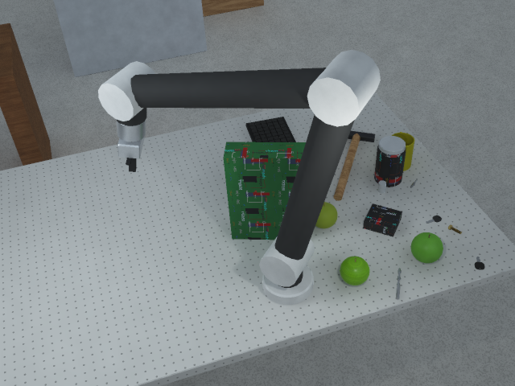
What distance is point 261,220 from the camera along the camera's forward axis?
62.27 inches

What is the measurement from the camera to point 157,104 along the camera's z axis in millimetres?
1292

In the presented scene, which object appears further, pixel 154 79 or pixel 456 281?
pixel 456 281

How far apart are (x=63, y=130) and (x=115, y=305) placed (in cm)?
199.1

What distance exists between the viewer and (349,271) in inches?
57.41

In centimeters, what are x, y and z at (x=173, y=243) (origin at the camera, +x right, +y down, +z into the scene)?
(-22.5, 13.5, 163.5)

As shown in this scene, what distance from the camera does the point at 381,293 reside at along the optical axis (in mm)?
1476

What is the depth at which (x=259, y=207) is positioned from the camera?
1.552m

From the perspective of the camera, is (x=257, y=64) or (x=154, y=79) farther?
(x=257, y=64)

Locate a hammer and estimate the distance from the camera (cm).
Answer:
[350,160], 182.6 cm

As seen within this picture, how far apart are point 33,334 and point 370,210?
0.907m

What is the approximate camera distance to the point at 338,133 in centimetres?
109.8

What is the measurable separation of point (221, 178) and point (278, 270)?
0.509 m

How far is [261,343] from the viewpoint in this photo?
1384 millimetres

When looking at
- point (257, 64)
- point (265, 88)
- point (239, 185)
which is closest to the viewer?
point (265, 88)

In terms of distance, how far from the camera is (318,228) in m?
1.650

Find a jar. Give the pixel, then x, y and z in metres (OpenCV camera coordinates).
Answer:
(390, 161), at (0.369, -0.088, 1.694)

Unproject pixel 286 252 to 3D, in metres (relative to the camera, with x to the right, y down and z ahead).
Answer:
(0.064, 0.135, 1.371)

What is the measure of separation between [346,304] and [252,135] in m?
0.715
